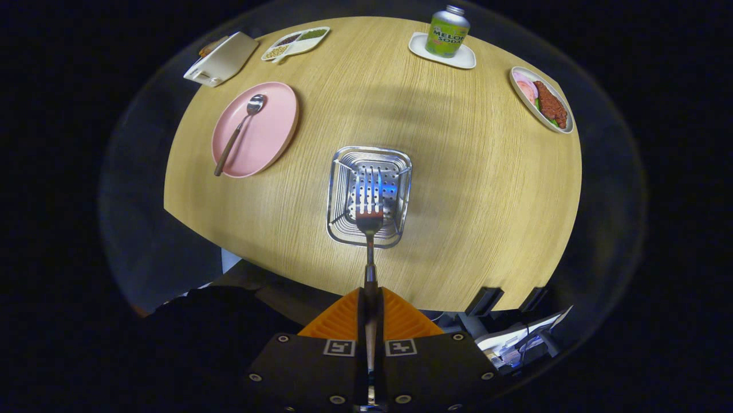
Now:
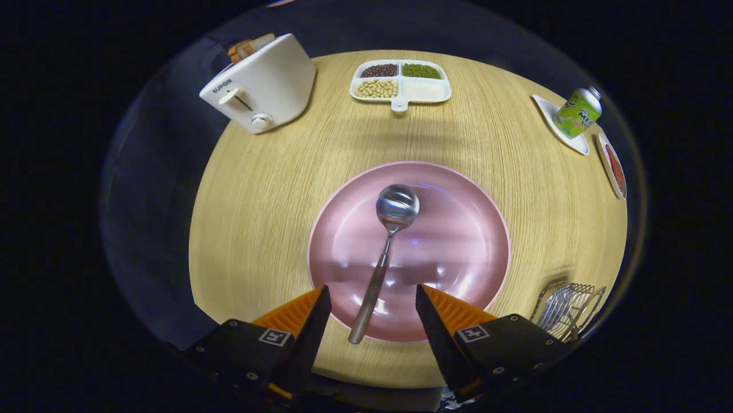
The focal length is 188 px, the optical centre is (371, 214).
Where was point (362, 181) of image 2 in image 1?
[244, 95]
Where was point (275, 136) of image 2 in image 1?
[223, 86]
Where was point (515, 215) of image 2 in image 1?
[326, 103]
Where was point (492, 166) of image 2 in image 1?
[321, 77]
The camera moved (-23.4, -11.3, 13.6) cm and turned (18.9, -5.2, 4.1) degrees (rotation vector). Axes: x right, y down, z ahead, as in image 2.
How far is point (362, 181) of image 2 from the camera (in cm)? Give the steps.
Match in image 1: (244, 95)
Lens distortion: too large to triangulate
Estimated depth ≈ 18.6 cm
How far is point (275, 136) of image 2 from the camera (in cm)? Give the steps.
Match in image 1: (223, 86)
Lens distortion: too large to triangulate
Estimated depth ≈ 26.0 cm
